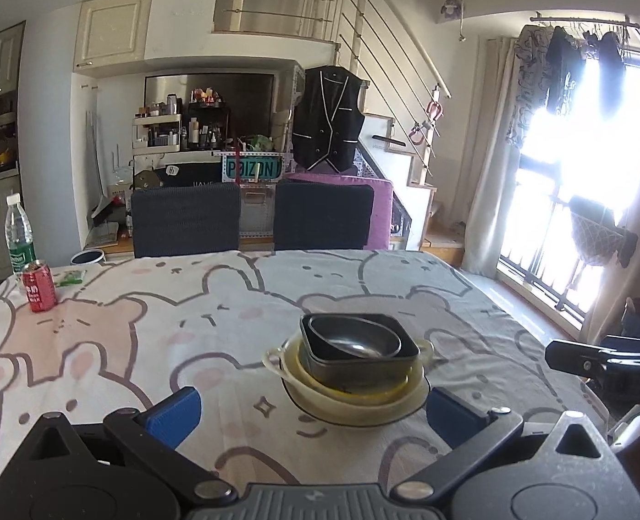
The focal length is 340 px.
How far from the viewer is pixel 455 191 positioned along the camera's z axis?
325.9 cm

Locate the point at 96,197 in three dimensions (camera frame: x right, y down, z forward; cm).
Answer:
(-171.4, -54.6, 222.7)

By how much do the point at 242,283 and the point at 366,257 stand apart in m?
0.346

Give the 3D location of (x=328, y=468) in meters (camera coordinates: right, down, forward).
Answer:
(0.010, 0.228, 0.328)

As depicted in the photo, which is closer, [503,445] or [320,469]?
[503,445]

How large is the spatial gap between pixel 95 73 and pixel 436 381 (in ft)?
8.502

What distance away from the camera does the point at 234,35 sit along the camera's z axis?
1.755 metres

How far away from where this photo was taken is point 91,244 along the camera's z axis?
208.4cm

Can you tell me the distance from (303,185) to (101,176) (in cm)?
191.5

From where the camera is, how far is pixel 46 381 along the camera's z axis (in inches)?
14.43

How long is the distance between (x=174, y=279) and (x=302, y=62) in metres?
1.842

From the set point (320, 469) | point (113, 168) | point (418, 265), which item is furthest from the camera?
point (113, 168)

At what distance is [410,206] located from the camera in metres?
2.663

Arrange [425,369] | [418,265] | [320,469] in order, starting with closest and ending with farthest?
[320,469] → [425,369] → [418,265]

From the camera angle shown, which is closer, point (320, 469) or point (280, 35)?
point (320, 469)

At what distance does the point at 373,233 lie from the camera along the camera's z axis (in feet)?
7.707

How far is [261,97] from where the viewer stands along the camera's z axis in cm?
245.8

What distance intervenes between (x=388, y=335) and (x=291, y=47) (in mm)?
2088

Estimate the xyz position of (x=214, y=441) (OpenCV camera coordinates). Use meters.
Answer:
(-0.123, 0.207, 0.342)

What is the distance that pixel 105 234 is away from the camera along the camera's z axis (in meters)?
2.200

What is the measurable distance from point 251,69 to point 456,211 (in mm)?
2324

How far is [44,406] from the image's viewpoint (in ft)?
1.064

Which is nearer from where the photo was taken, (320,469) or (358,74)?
(320,469)
